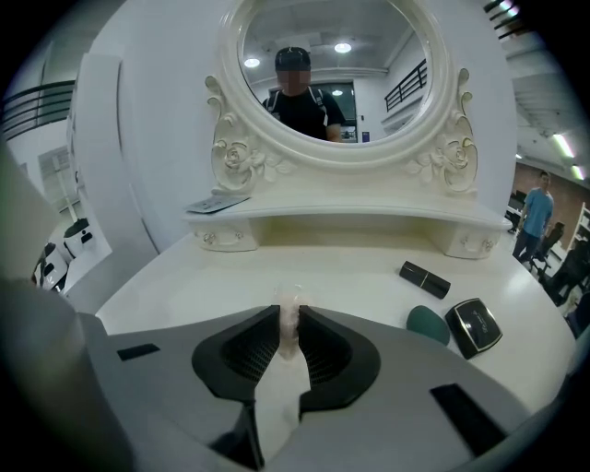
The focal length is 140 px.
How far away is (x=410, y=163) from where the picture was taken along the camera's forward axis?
0.22 metres

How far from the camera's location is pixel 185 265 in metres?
0.26

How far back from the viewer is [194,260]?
0.879 feet

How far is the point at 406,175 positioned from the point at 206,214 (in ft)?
1.36

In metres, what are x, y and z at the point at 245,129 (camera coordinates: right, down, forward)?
(-0.107, -0.239, 0.259)

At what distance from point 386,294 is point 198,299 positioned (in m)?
0.27

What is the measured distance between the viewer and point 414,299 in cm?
13.9

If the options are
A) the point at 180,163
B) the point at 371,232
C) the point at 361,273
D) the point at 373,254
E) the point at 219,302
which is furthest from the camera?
the point at 180,163

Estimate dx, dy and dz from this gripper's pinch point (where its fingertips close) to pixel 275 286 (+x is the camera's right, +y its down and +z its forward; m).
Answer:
(-0.019, 0.019, 0.087)

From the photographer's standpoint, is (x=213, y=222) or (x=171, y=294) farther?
(x=213, y=222)

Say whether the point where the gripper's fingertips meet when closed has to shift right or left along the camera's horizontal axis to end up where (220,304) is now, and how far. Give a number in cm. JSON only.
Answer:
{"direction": "left", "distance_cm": 9.3}

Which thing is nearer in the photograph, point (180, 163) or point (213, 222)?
point (213, 222)

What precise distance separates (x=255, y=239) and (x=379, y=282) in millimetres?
231

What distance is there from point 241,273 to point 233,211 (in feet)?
0.35

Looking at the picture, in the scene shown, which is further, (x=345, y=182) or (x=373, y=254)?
(x=345, y=182)

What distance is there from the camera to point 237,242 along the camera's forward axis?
26.9cm

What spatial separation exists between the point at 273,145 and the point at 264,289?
27.8 cm

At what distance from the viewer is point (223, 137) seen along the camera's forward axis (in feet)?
0.91

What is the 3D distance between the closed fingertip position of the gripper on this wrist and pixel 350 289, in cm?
11.0

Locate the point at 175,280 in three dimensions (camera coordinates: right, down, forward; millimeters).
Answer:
(-225, 85, 213)

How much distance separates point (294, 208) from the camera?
21.1cm

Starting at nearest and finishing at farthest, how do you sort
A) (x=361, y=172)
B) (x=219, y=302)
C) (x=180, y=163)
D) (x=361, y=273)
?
1. (x=219, y=302)
2. (x=361, y=273)
3. (x=361, y=172)
4. (x=180, y=163)

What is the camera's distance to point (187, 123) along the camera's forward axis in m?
0.29

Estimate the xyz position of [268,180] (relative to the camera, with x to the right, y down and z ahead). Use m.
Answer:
(-0.058, -0.132, 0.312)

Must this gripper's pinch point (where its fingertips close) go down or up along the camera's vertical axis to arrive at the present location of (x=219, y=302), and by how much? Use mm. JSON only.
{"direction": "down", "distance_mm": 40}

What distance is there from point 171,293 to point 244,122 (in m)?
0.37

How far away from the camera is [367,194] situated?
0.28 meters
